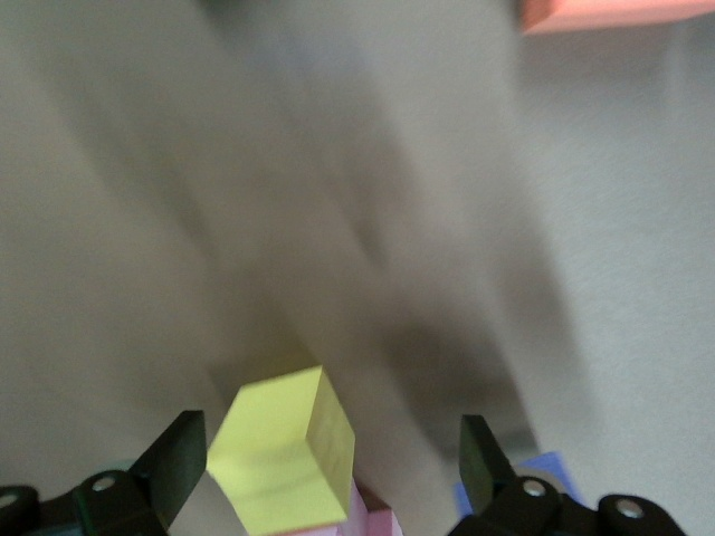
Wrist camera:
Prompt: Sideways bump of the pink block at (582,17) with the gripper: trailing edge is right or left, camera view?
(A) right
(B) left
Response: B

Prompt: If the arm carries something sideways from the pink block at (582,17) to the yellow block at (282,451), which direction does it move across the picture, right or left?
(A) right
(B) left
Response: B

